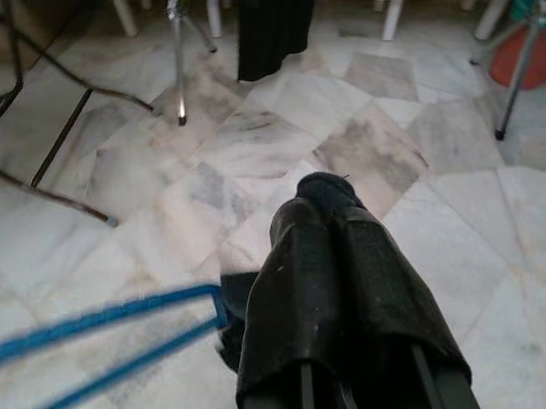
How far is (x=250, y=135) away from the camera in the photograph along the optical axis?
1.10 metres

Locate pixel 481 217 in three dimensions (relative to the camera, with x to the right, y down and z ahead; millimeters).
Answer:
(565, 43, 924)

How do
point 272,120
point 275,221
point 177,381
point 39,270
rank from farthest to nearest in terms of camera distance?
point 272,120 → point 39,270 → point 177,381 → point 275,221

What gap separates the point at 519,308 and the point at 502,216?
246mm

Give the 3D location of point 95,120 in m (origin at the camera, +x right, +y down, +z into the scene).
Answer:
(-0.610, -0.278, 1.165)

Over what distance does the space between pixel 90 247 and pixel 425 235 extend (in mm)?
897

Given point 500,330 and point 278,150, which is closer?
point 500,330

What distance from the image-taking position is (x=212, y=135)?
3.632 feet

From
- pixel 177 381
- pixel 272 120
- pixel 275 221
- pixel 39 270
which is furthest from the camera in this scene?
pixel 272 120

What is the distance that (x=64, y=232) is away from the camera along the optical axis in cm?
94.9

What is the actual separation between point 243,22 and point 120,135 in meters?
0.53

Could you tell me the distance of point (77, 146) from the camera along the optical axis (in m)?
1.10

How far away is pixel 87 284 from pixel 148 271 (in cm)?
15.8

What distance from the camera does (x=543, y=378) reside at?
73.5 cm

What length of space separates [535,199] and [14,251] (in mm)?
1440

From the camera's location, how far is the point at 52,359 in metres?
0.79

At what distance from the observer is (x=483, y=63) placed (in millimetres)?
1226

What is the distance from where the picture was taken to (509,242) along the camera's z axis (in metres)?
0.89

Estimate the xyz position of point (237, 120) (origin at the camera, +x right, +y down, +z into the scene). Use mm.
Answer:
(-119, -269, 1136)

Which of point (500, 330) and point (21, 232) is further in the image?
point (21, 232)

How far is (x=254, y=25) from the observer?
99.2 cm

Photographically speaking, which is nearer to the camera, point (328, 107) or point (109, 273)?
point (109, 273)

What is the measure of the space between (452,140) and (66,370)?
1216 millimetres
